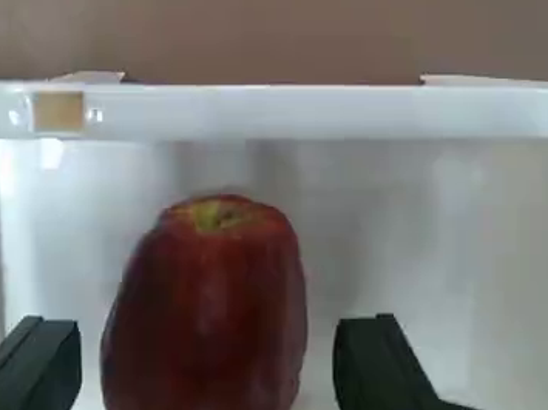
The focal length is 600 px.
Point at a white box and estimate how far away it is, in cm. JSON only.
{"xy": [292, 114], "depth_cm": 12.5}
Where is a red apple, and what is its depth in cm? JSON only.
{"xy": [206, 332], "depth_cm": 17.4}
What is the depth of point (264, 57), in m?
0.232
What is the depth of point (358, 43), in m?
0.237
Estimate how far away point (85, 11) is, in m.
0.220
